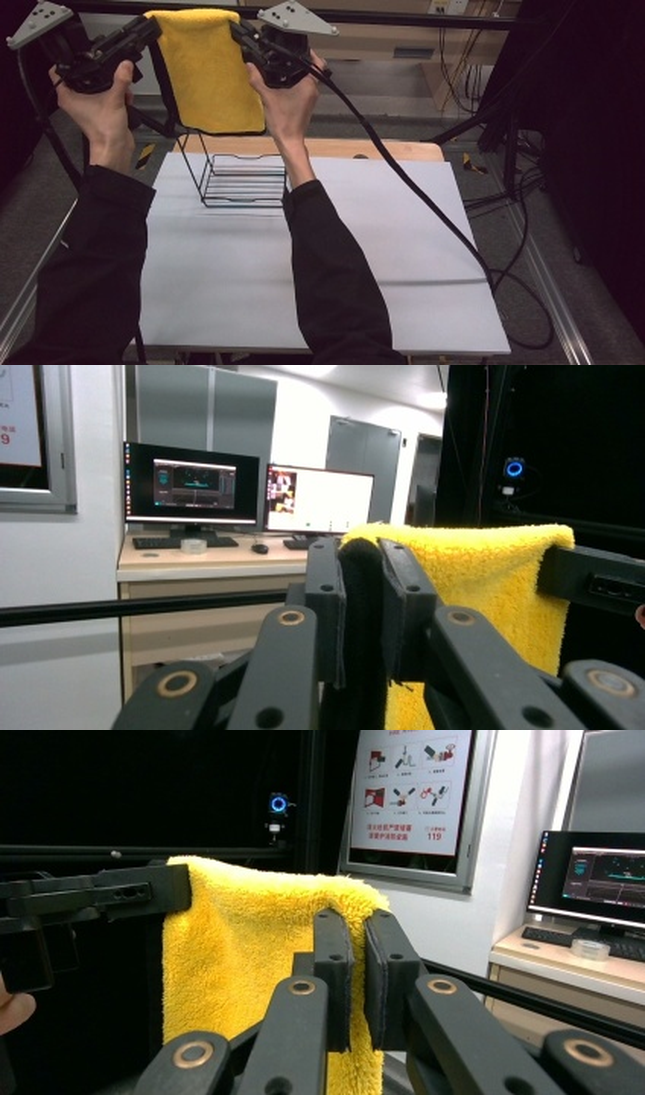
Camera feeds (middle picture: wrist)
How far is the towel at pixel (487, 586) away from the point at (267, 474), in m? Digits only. 1.61
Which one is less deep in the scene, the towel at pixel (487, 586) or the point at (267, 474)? towel at pixel (487, 586)
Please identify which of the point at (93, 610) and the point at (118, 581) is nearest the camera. point at (93, 610)
